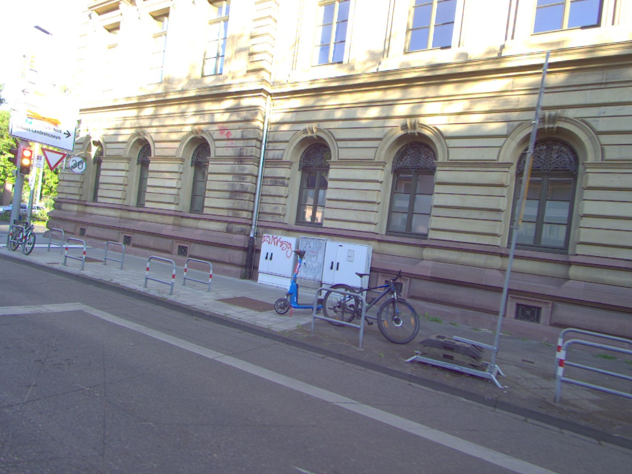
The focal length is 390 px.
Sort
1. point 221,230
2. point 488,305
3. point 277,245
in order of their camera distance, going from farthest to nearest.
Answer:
point 221,230, point 277,245, point 488,305

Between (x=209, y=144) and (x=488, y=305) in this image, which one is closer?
(x=488, y=305)

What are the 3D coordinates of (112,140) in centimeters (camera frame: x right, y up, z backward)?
(-815, 373, -1572)

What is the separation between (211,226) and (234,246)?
128cm

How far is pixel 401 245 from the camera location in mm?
10129

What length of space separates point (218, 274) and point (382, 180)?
570 centimetres

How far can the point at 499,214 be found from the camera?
8667 mm

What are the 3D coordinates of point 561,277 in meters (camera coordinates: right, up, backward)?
(5.22, -0.84, -8.28)

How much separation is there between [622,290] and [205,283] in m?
9.21

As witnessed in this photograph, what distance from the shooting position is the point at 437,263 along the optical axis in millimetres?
9262

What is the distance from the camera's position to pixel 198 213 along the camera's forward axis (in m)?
13.7

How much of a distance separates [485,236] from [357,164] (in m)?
3.73

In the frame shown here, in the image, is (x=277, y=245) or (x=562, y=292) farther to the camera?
(x=277, y=245)

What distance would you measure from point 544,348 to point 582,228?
253 centimetres

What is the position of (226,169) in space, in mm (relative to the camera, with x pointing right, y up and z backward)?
(-2861, 2070, -12486)

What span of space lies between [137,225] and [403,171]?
9.82 metres

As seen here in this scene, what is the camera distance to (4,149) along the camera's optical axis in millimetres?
62423

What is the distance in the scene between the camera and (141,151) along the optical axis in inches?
610

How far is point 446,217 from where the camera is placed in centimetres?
928

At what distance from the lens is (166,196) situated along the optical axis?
45.6 feet

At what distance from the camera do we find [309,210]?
1197 centimetres

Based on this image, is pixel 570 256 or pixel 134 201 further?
pixel 134 201

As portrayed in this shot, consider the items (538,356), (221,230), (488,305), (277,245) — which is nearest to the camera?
(538,356)
